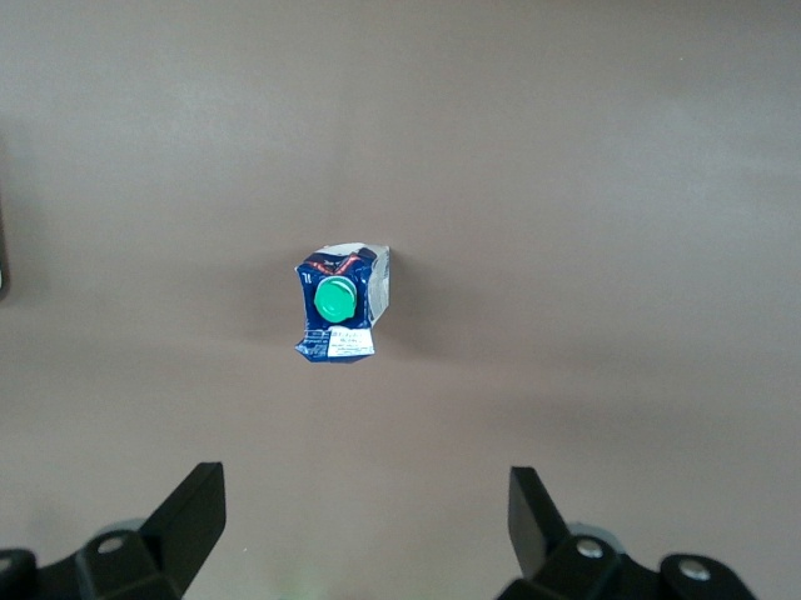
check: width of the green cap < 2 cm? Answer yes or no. no
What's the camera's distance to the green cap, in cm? 36.5 cm
